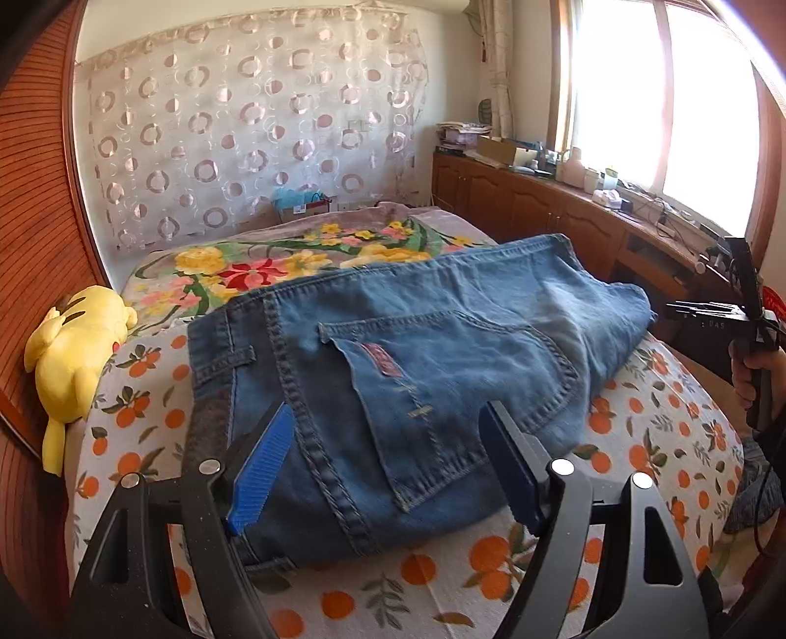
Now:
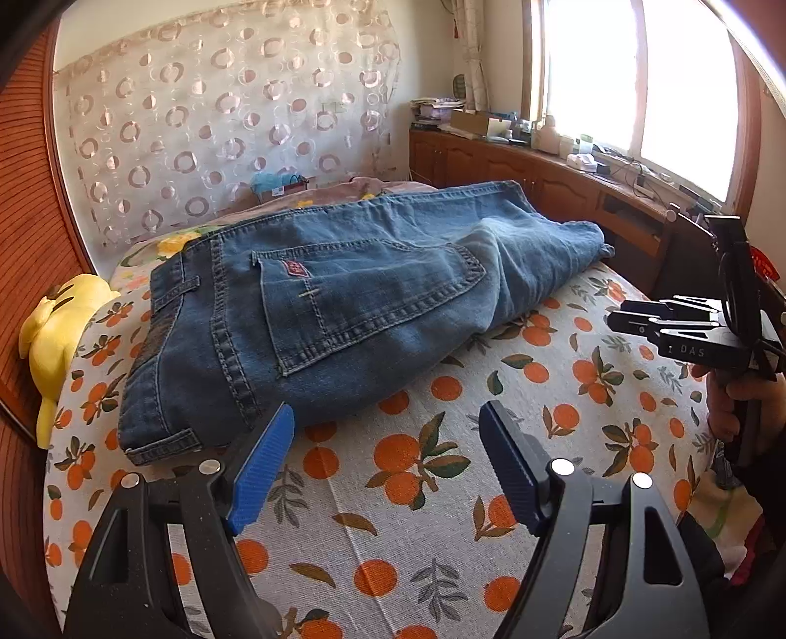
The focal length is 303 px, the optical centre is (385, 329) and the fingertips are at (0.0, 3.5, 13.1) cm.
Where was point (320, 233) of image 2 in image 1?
[391, 302]
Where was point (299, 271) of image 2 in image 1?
[390, 367]
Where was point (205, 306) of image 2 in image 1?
[268, 393]
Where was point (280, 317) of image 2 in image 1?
[391, 443]
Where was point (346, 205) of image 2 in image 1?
[414, 266]
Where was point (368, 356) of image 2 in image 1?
[482, 479]
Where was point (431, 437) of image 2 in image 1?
[518, 536]
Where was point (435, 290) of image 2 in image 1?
[541, 404]
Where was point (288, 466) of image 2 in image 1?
[385, 574]
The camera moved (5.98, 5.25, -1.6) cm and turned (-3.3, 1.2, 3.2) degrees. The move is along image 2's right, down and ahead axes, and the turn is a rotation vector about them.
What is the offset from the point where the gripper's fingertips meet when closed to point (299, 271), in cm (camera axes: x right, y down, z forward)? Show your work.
Match in image 1: (390, 367)
Lens distortion: small
Without the rotation = (390, 367) rotated by (3.3, -1.2, -3.2) degrees = (385, 349)
Disparity in x = 385 − 299 = 86 px
Pixels from centre = 385 − 385 = 0 px
Depth = (focal length × move right − pixels from centre × move ahead) ÷ disparity = (303 × 5.98 − 0 × (-1.6)) ÷ 86 = (1811.94 − 0) ÷ 86 = 1811.94 ÷ 86 = 21.1 cm
Right of the camera ≈ -6.2 cm
Down from the camera ≈ -4.2 cm
From the fingertips = (right, down, depth) − fingertips = (-6.2, -4.2, 21.1) − (0.0, 3.5, 13.1) = (-6.2, -7.7, 8.0) cm
Would the fingertips close on that exact spot? no
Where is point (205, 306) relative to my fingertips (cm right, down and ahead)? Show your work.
Match in image 1: (268, 393)
Lens distortion: too large to triangulate
Depth ≈ 18.3 cm
Right of the camera ≈ -12.5 cm
Down from the camera ≈ -1.6 cm
From the fingertips = (right, down, depth) − fingertips = (-12.5, -1.6, 18.3) − (0.0, 3.5, 13.1) = (-12.5, -5.1, 5.2) cm
Would the fingertips close on that exact spot? no
